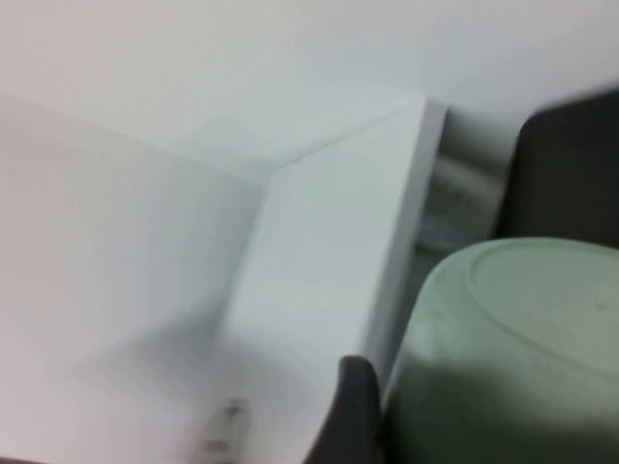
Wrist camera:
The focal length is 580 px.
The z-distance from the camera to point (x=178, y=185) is 1.134 m.
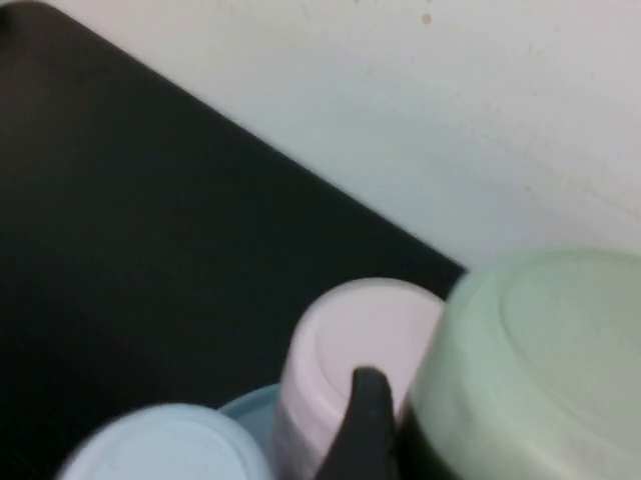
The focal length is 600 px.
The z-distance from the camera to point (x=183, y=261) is 0.321 m.
